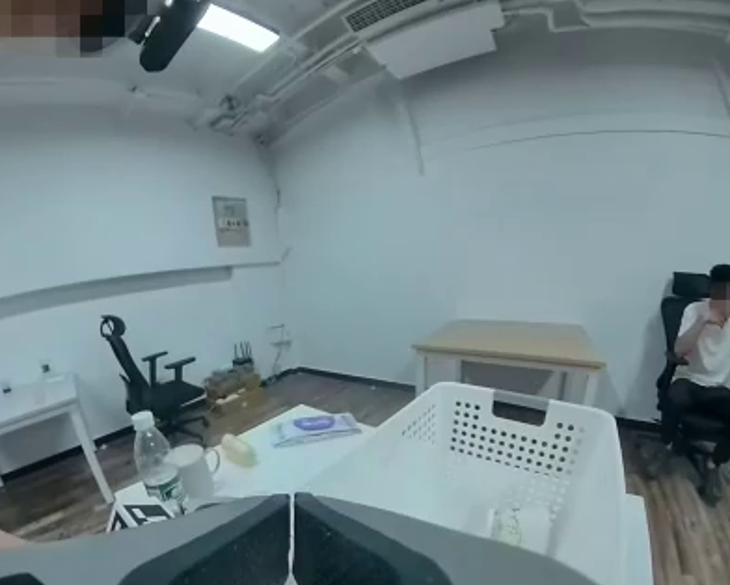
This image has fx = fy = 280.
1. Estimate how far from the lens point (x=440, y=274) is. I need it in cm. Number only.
259.4
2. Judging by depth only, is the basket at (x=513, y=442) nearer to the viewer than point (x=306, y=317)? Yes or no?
yes
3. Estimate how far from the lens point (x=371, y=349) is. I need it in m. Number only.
2.999
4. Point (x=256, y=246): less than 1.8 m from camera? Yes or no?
no
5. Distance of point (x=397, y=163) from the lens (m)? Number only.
2.679
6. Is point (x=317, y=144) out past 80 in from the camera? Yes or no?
yes
